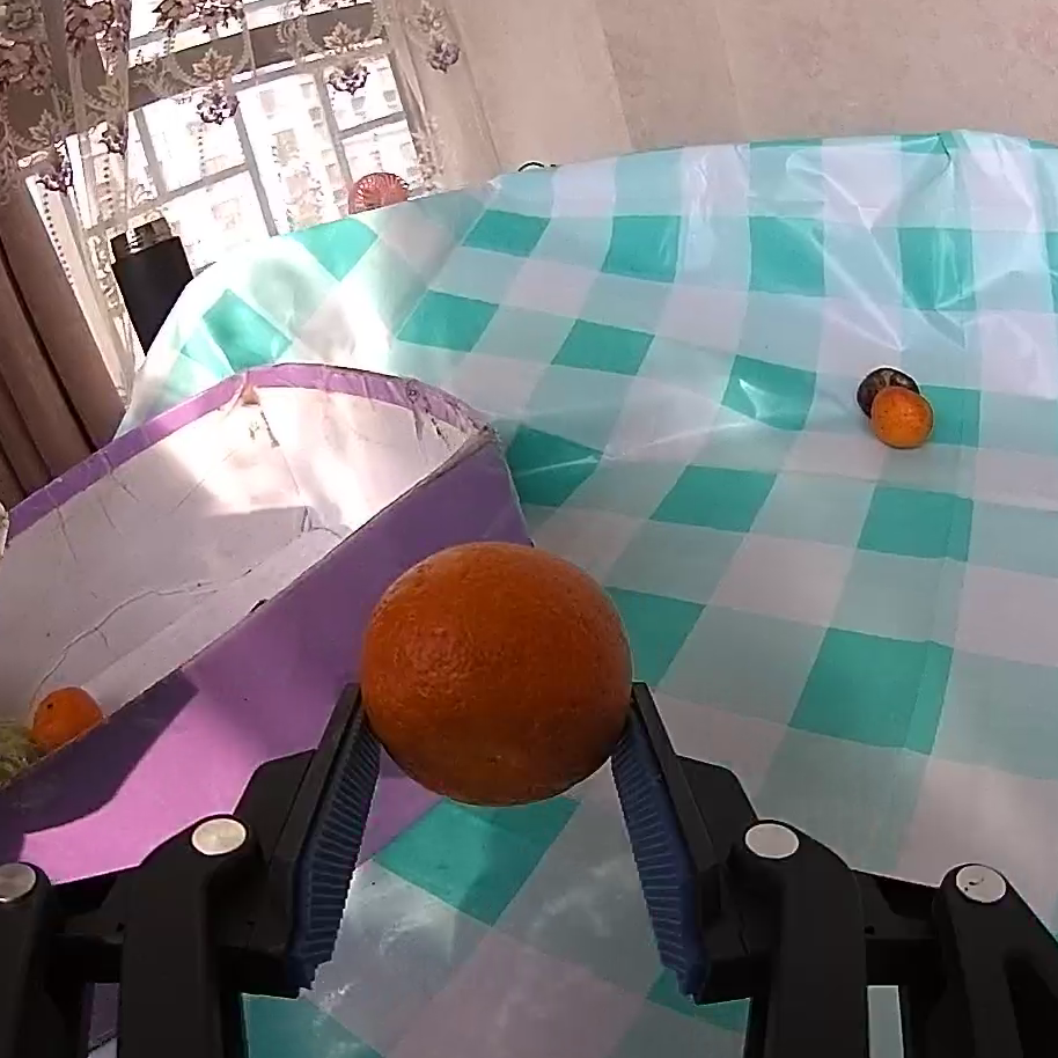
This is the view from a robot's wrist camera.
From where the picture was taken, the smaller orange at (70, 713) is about 319mm away.
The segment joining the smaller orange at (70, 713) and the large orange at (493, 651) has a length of 326mm.
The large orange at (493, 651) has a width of 41mm.
